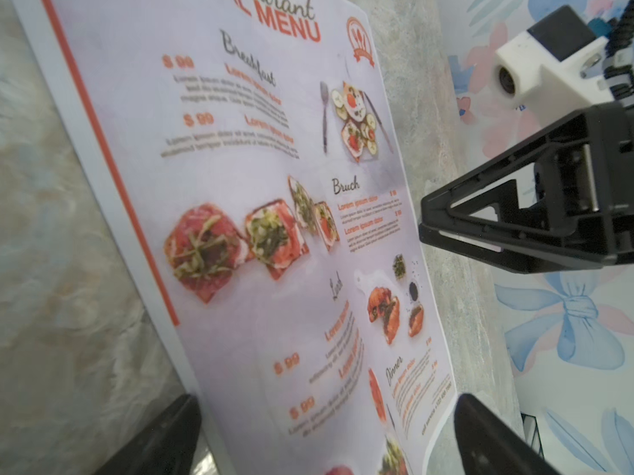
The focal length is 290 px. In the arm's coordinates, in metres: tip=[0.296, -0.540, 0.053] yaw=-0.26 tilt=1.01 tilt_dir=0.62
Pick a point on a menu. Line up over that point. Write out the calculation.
Menu: pixel (217, 89)
Where the gripper would land: (273, 389)
Error right in the image ≈ -0.033 m
Error up in the image ≈ 0.114 m
Image right, in the arm's axes = (cos(yaw), sin(yaw)) = (cos(-0.26), sin(-0.26)) = (0.966, -0.257)
Image up, in the arm's axes = (-sin(yaw), cos(yaw)) = (0.257, 0.966)
Move = error right · image right + error up · image up = -0.033 · (0.966, -0.257) + 0.114 · (0.257, 0.966) = (-0.003, 0.119) m
New position = tip + move = (0.296, -0.540) + (-0.003, 0.119) = (0.293, -0.421) m
Length of the move = √((-0.003)² + 0.119²) = 0.119 m
Already lined up (within 0.02 m)? 0.119 ≥ 0.02, so no
